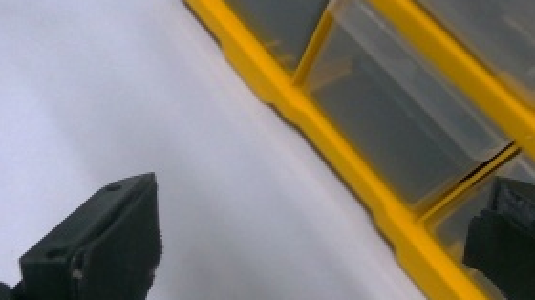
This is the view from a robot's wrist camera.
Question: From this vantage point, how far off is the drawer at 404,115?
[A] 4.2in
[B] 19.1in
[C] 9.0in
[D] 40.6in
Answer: [C]

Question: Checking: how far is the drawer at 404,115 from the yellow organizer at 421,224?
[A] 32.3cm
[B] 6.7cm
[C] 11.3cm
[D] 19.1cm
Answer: [B]

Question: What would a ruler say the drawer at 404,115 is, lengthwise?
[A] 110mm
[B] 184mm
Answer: [A]

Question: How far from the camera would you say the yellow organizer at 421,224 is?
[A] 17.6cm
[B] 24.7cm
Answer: [B]

